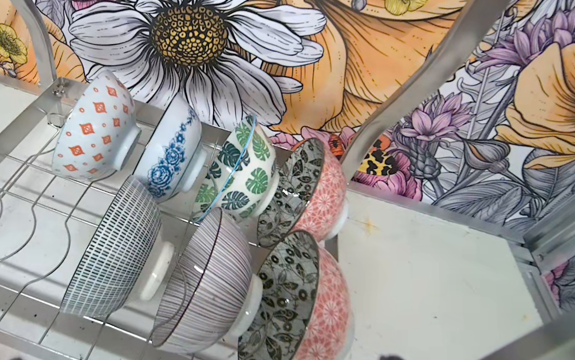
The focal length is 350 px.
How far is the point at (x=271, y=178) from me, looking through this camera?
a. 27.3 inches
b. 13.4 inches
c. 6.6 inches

b

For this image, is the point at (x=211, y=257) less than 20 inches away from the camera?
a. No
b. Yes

b

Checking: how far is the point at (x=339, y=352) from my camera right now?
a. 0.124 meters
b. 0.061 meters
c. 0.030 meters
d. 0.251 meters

d

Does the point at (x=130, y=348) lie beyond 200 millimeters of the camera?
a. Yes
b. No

a

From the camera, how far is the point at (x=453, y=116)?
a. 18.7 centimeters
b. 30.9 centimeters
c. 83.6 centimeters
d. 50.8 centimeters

d

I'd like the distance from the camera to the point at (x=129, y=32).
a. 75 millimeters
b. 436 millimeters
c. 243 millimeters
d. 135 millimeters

b

